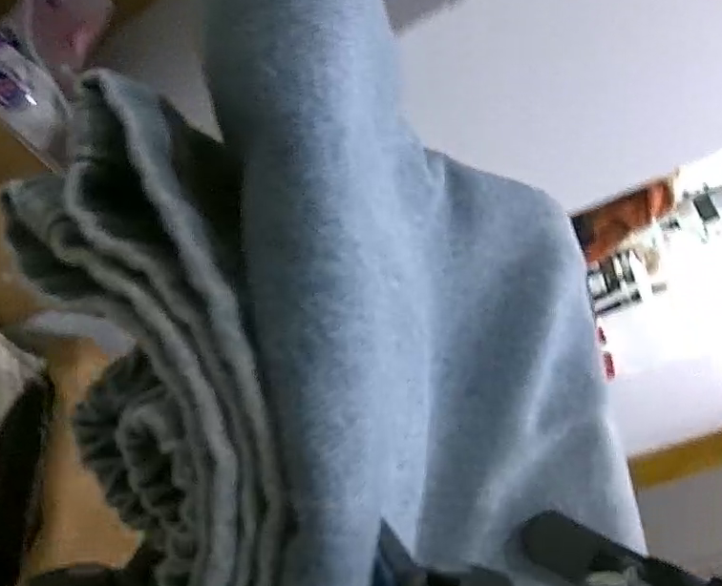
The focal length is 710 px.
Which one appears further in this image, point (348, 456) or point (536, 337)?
point (536, 337)

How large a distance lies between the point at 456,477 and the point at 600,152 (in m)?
0.280

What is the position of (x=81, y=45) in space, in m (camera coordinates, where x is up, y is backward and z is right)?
(0.215, -0.542, -0.229)

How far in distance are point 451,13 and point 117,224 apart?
0.271m

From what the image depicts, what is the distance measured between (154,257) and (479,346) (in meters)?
0.091

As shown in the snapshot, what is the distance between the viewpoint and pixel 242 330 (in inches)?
4.03

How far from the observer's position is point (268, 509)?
0.327 feet

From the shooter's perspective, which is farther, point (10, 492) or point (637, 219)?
point (637, 219)

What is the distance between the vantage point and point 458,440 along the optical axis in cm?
16.1

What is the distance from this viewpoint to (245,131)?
0.109m

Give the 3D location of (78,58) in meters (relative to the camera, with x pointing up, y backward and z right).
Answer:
(0.202, -0.540, -0.230)

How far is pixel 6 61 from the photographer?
44.8 cm

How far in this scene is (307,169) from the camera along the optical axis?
0.345 feet

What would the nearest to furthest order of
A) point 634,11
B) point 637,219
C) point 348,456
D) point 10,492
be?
point 348,456 → point 634,11 → point 10,492 → point 637,219

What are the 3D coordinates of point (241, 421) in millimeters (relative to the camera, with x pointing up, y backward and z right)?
(-19, -101, -17)

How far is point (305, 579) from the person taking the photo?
9.7 centimetres

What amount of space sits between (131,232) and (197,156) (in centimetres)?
1.7

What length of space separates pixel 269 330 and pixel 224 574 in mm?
37

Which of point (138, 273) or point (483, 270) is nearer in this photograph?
point (138, 273)

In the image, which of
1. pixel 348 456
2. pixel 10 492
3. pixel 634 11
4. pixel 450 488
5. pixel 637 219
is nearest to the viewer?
pixel 348 456

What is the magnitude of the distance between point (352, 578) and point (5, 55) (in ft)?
1.586

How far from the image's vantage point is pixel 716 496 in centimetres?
250.2

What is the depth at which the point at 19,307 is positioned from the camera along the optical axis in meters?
0.567
